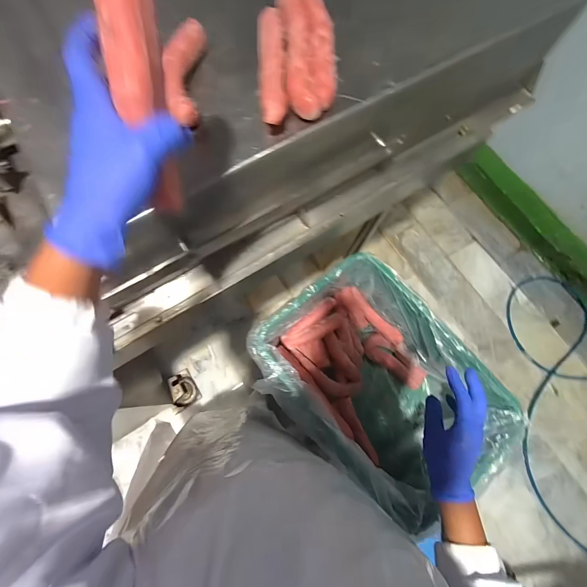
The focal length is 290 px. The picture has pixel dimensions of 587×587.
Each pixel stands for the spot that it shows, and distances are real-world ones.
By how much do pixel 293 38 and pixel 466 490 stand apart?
0.656m

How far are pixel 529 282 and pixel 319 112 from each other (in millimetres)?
1616

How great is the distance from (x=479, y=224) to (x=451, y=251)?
29.2 cm

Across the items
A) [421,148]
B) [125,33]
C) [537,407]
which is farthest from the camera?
[537,407]

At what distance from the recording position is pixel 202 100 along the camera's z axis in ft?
1.399

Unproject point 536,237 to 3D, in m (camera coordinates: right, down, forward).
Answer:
(1.237, -0.285, 1.496)

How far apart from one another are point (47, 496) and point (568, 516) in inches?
71.77

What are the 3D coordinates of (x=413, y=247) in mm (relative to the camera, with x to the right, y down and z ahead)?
(622, -236, 1523)

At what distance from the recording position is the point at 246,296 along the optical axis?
4.640 ft

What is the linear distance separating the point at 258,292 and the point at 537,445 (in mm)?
1406

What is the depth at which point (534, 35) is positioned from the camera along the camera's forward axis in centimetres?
57.3

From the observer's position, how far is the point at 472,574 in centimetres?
33.7

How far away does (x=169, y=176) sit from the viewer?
418mm

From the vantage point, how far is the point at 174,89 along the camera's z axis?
0.390 m

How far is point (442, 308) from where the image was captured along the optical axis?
145.7 centimetres

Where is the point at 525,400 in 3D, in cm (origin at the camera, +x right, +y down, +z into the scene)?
(102.2, 47.1, 129.6)

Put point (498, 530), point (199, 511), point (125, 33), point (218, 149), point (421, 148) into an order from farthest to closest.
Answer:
point (498, 530) > point (421, 148) > point (218, 149) > point (199, 511) > point (125, 33)

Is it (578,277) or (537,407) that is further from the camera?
(578,277)

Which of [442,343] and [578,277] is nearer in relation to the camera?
[442,343]

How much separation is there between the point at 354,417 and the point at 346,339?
0.208 metres

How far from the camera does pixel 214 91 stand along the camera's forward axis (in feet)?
1.428

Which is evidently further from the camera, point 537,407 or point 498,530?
point 537,407

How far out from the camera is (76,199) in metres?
0.217
